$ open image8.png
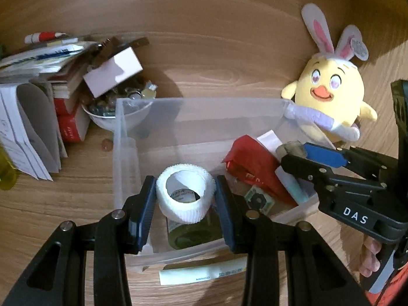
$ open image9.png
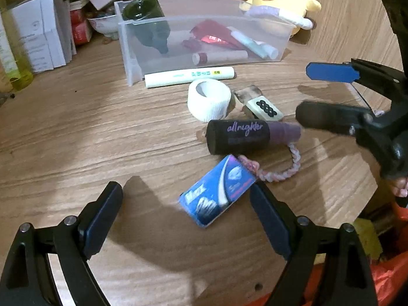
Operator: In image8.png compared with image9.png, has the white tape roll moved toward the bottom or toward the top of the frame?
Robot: toward the bottom
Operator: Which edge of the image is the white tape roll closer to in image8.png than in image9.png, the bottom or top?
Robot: bottom
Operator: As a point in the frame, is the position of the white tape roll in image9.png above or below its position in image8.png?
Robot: above
